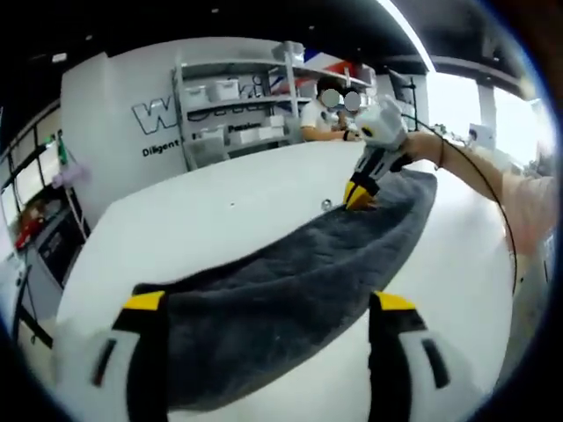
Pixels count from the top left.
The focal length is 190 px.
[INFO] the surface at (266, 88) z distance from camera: 2.6 m
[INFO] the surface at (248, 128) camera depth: 2.7 m
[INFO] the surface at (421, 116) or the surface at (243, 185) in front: the surface at (243, 185)
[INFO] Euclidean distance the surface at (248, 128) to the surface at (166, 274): 2.8 m
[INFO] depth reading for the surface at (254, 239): 0.3 m
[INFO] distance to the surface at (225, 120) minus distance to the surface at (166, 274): 2.2 m
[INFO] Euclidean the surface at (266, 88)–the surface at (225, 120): 0.9 m
